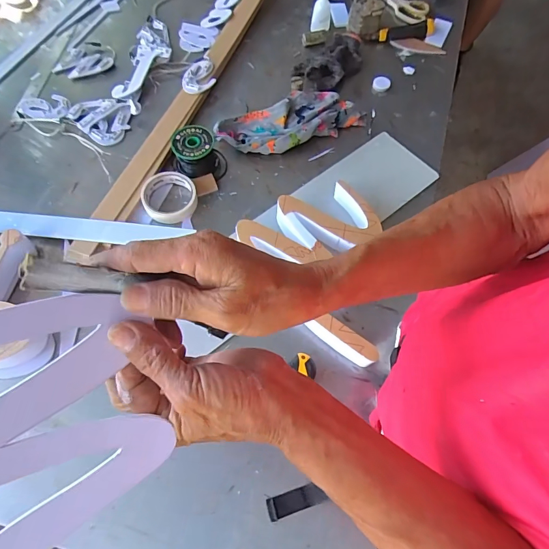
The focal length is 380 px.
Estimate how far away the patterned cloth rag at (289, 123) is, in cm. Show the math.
Edges: (226, 142), (353, 103)
True size ≈ 24.9 cm
Size in the image = √((353 − 226)² + (142 − 103)²) = 133 px
Distance = focal length × true size / size in the image = 380 × 24.9 / 133 = 71.1 cm
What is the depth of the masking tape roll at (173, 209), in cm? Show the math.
Edges: (139, 198), (197, 198)
True size ≈ 9.8 cm
Size in the image = 197 − 139 = 58 px
Distance = focal length × true size / size in the image = 380 × 9.8 / 58 = 64.2 cm
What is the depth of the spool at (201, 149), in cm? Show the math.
Edges: (174, 159), (226, 159)
True size ≈ 9.0 cm
Size in the image = 226 − 174 = 52 px
Distance = focal length × true size / size in the image = 380 × 9.0 / 52 = 65.8 cm
